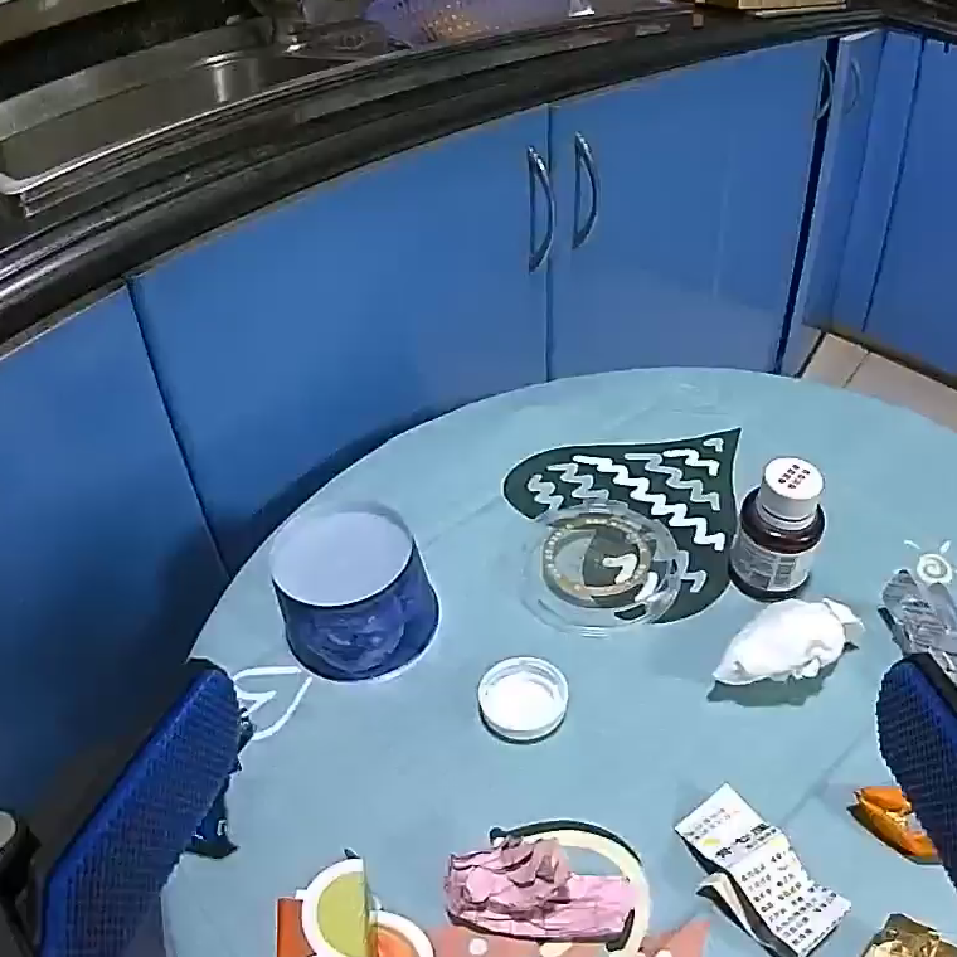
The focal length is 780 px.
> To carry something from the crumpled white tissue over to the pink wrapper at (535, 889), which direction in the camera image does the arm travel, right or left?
left
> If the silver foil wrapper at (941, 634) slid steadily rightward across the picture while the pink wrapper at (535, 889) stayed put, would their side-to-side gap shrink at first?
no
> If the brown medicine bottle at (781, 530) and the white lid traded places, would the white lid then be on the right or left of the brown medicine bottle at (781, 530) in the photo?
right
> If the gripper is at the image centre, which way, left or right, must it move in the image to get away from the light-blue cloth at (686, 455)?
left
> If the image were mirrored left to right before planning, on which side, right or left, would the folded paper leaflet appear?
left
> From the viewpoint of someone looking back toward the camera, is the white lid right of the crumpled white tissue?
yes
